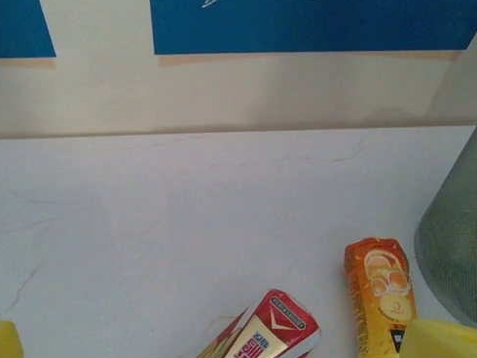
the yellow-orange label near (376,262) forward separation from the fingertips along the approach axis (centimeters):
24
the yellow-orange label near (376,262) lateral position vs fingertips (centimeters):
17 right
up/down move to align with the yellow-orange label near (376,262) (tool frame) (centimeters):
15 down
